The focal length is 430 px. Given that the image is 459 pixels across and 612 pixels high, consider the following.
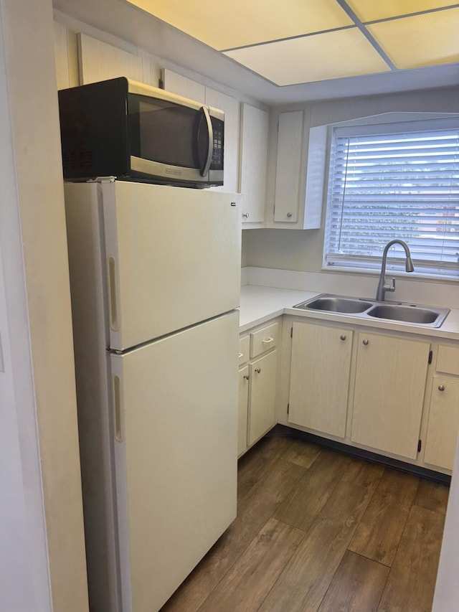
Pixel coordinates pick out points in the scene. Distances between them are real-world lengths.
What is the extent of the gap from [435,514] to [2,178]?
2.36 m

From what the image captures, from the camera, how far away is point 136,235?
1210mm

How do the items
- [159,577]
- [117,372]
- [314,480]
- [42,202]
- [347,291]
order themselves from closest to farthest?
[42,202] < [117,372] < [159,577] < [314,480] < [347,291]

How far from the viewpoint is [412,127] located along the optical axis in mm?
2678

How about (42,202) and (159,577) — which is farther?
(159,577)

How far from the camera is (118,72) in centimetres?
172

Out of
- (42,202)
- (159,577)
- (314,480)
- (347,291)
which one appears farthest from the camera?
(347,291)

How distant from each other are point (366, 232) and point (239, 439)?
1.65 m

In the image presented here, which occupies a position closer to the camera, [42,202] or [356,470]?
[42,202]

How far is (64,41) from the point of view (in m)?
1.50

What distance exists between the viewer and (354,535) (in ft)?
6.59

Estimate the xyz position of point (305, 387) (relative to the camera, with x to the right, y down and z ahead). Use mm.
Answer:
(468, 505, 2650)

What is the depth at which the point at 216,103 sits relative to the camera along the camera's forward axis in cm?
228

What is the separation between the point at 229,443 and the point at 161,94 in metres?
1.37

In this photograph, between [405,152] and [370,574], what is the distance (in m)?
2.36

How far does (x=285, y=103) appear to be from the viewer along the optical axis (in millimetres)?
2762

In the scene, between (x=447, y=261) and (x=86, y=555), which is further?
(x=447, y=261)

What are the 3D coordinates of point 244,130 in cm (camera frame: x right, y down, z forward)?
(9, -105, 256)

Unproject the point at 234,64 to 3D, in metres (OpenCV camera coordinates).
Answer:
(0.03, -1.13, 2.00)

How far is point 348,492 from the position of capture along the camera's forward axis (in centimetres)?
231

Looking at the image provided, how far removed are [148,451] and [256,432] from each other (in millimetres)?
1238

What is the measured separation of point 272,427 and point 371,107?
6.80 feet

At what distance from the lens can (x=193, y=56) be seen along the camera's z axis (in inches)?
75.2
